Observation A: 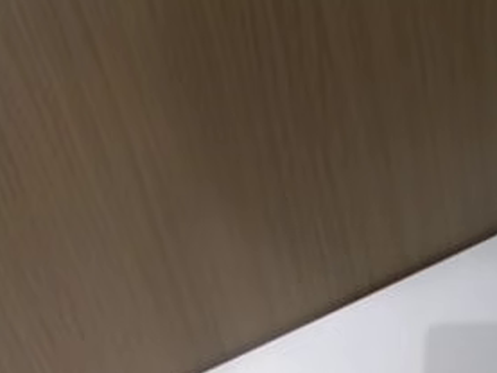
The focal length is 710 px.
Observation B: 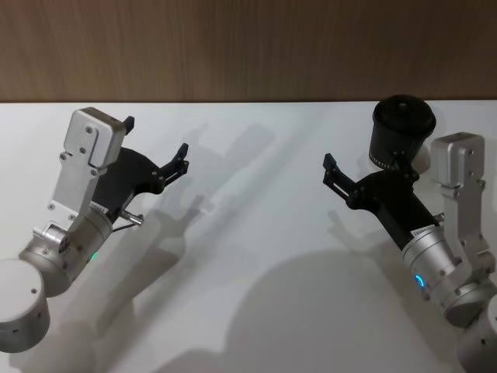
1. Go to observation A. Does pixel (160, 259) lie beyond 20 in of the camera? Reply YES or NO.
NO.
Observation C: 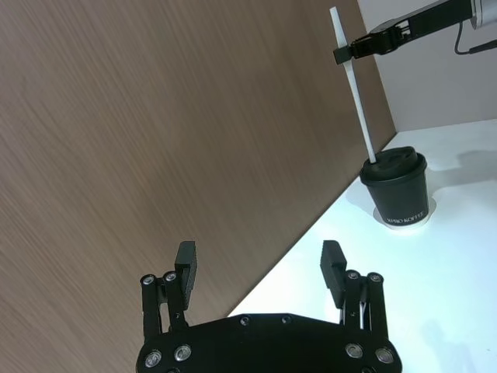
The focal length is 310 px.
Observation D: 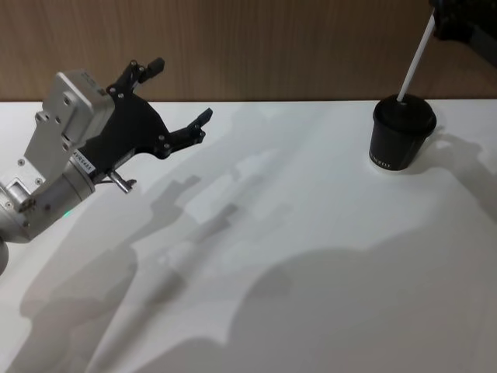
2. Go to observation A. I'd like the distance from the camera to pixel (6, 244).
Depth: 13.5 in.
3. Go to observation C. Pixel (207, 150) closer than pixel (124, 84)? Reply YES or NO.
NO.
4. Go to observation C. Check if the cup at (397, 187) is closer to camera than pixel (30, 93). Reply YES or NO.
NO.
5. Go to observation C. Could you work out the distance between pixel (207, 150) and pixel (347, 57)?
I get 8.6 in.
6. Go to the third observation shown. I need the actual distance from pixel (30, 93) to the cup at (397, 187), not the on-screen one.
17.4 in
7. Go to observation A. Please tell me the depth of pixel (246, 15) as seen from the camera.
Approximately 14.4 in.
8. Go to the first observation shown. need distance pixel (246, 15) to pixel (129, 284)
About 5.9 in apart.
